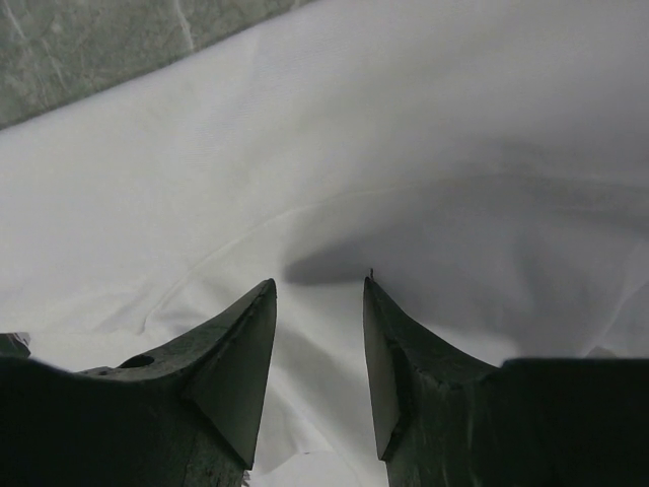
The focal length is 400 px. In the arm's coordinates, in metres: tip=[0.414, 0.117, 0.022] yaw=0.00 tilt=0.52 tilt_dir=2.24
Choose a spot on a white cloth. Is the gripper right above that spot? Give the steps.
White cloth: at (453, 147)
Spot straight below the gripper: (325, 280)
Offset right in the image ≈ 0.042 m
Offset up in the image ≈ 0.055 m
Image right, in the arm's axes = (cos(yaw), sin(yaw)) = (cos(0.00), sin(0.00)) = (1.000, 0.000)
Image up, in the arm's axes = (-sin(yaw), cos(yaw)) = (0.000, 1.000)
Move = offset right × image right + offset up × image up = 0.042 × (1.000, 0.000) + 0.055 × (0.000, 1.000) = (0.042, 0.055) m
New position = tip + move = (0.414, 0.117) + (0.042, 0.055) = (0.456, 0.172) m
Distance to move = √(0.042² + 0.055²) = 0.069 m
Lined up (within 0.02 m)? 0.069 ≥ 0.02, so no
